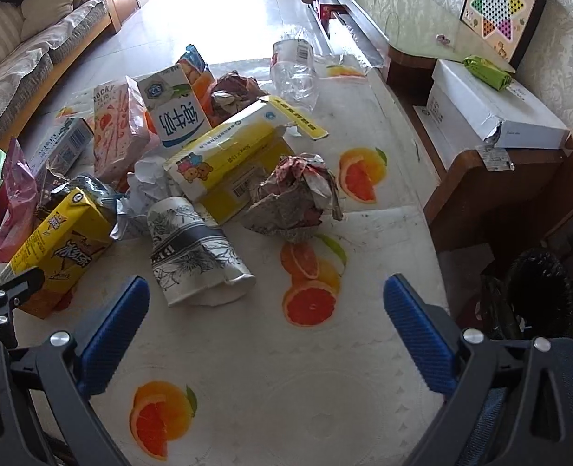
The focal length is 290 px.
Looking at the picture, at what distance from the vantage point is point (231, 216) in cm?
26.0

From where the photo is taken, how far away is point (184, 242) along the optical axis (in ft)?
0.671

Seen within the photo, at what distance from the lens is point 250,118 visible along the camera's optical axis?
243 mm

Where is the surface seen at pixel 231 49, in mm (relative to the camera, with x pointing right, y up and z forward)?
(-277, 942, 1241)

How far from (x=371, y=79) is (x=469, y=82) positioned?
326 mm

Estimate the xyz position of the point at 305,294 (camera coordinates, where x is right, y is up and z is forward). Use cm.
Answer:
(1.5, -4.9, 22.4)

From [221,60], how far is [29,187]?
4.121 ft

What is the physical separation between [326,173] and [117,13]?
8.427 ft

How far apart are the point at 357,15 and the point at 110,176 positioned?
0.838 m

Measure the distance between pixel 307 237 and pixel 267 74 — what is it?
0.276 meters

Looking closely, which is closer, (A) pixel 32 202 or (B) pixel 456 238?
(A) pixel 32 202

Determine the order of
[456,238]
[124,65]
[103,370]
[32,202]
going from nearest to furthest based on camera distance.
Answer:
[103,370] → [32,202] → [456,238] → [124,65]

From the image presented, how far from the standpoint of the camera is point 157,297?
0.224 meters

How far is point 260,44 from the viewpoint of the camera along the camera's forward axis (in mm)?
1258

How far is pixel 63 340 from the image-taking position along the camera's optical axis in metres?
0.063

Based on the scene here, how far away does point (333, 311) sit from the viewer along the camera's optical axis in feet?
0.713

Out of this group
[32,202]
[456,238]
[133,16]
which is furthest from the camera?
[133,16]

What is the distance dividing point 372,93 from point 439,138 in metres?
0.305

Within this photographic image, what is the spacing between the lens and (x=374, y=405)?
0.181 meters

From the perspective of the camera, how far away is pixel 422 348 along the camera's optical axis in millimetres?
84

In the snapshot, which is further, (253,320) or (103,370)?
(253,320)

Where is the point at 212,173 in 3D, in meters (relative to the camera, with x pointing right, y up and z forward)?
(-0.060, 0.048, 0.223)

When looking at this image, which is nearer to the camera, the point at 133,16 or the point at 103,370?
the point at 103,370
